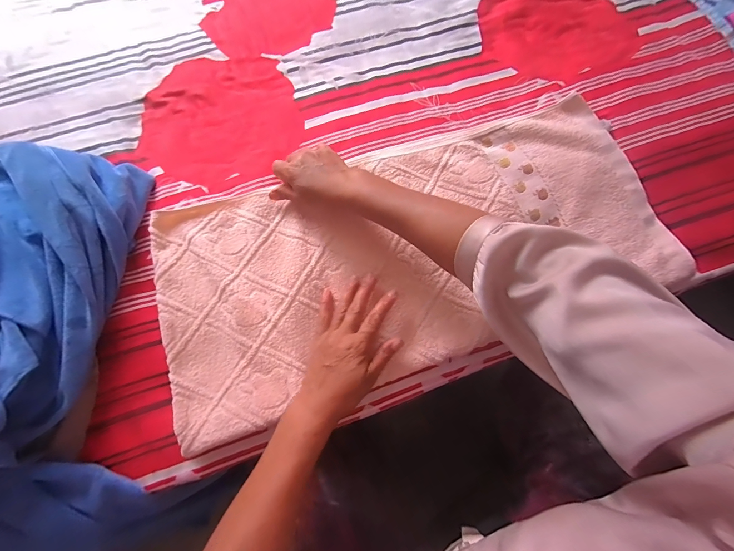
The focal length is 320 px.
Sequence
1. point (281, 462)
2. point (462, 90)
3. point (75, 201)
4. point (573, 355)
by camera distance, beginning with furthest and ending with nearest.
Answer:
point (462, 90)
point (75, 201)
point (281, 462)
point (573, 355)

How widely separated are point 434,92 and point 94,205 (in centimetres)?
53.3

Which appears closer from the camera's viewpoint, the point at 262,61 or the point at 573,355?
the point at 573,355

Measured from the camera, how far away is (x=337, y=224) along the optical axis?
0.44m

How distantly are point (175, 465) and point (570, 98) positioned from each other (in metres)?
0.76

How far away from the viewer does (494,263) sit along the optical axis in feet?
0.98

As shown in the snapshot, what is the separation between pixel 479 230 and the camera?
1.026ft

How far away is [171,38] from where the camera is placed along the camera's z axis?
0.58 meters

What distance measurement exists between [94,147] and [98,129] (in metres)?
0.03

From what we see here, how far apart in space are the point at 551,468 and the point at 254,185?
0.58 metres

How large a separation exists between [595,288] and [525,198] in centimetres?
24.9

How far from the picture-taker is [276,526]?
30.4 cm

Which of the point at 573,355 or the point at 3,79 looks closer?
the point at 573,355

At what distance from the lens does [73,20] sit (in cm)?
59.6

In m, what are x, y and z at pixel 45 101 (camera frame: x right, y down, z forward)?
(-0.543, -0.294, 0.544)

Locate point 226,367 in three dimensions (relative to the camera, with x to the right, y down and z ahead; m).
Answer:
(-0.180, 0.117, 0.412)

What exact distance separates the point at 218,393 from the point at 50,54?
0.68 m

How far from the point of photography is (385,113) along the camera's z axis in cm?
52.6

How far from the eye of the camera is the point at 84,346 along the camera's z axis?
0.40 metres

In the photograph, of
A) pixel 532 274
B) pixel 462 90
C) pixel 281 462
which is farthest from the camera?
pixel 462 90

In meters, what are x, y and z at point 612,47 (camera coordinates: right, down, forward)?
(0.433, -0.401, 0.568)

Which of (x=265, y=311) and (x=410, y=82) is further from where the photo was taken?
(x=410, y=82)

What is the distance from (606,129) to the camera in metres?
0.49
